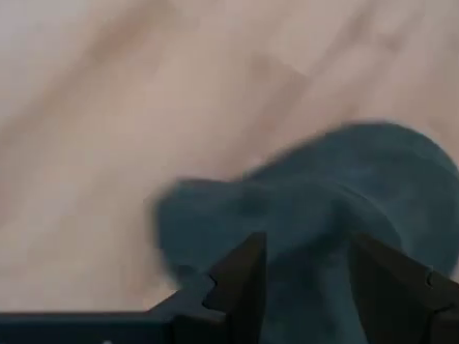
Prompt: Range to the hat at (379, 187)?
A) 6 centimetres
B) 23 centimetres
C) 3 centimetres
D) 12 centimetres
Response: B

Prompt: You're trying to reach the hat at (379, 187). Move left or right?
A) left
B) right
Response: B

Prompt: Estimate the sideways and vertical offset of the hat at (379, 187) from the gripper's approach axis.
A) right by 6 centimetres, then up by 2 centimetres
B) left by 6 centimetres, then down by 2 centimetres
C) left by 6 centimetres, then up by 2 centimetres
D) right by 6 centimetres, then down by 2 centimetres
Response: D

